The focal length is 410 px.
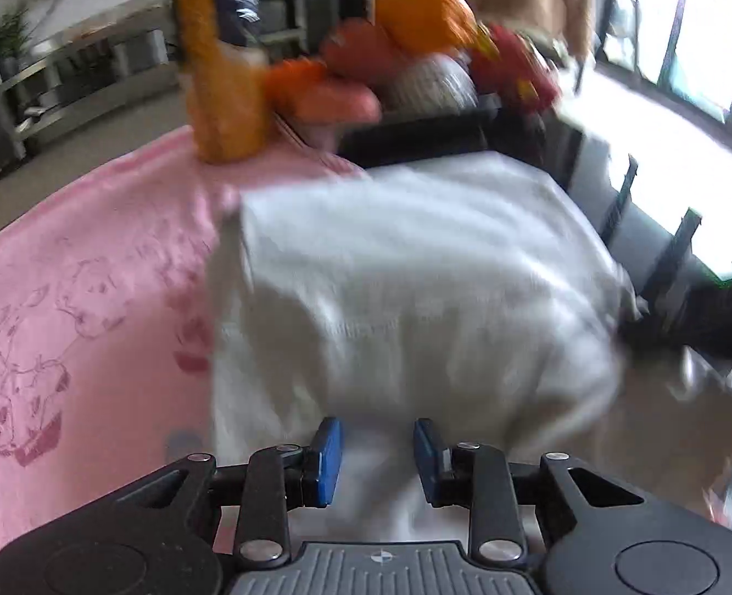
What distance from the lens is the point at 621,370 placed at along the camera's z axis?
0.576ft

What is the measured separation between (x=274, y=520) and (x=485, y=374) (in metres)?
0.12

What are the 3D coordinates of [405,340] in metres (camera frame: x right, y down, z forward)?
(0.017, 0.018, 0.172)

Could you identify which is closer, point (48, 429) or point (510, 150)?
point (48, 429)

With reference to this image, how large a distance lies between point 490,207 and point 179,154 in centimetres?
41.8

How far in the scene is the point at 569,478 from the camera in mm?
76

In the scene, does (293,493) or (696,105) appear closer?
(293,493)

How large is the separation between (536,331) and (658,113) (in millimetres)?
2470

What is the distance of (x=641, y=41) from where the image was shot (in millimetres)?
1756

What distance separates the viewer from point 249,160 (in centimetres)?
40.0

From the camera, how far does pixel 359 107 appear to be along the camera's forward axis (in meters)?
0.38

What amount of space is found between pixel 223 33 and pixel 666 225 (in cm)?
47.4

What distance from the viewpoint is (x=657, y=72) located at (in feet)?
5.81

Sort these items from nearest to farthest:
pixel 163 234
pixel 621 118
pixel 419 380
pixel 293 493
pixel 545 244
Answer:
pixel 293 493, pixel 419 380, pixel 545 244, pixel 163 234, pixel 621 118

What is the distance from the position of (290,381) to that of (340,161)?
272 millimetres

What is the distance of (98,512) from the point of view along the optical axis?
2.32 inches

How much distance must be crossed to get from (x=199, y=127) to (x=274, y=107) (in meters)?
0.09

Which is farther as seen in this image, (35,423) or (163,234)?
(163,234)

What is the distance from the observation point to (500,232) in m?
0.20

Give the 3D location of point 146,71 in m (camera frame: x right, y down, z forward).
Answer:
(-1.101, -1.158, 1.609)

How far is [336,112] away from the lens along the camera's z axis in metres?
0.37

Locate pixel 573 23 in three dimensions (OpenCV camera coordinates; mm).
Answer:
(787, -1104, 1187)

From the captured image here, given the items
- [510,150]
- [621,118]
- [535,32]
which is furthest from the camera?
[621,118]
